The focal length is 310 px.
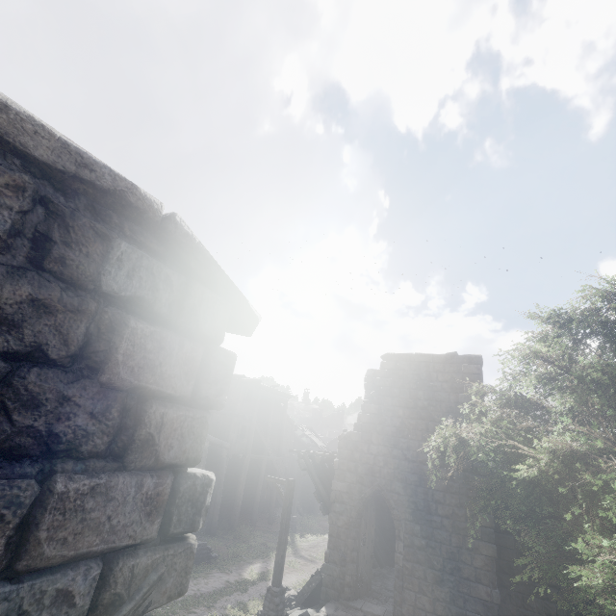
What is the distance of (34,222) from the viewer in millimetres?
1510

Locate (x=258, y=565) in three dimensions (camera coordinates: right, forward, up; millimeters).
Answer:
(-2650, 16469, -13767)

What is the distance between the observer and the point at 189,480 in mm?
2107

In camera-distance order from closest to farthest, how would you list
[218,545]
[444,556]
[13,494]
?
1. [13,494]
2. [444,556]
3. [218,545]

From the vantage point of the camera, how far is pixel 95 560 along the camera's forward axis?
163cm

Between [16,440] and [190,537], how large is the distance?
1.36m

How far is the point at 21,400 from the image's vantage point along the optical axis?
1.43 meters

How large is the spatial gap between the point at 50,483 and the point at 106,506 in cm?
33

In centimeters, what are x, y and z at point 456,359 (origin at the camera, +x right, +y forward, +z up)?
(649, 1345, -225)

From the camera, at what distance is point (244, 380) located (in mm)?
25016

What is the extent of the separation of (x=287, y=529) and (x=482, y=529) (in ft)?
23.5

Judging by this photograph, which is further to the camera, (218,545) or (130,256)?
(218,545)

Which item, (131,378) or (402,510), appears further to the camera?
(402,510)

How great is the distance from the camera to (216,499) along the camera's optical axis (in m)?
20.8

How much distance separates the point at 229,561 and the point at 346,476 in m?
8.69

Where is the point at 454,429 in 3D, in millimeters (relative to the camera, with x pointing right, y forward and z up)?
(3559, 7469, -2952)

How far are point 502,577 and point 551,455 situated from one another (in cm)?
926

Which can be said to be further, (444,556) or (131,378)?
(444,556)

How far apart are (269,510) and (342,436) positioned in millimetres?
17560

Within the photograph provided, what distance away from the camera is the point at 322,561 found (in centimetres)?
1930

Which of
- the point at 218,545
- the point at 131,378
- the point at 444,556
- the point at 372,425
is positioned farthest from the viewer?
the point at 218,545

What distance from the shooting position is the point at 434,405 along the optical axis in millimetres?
13070

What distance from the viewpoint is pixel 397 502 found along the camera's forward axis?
12.2 meters
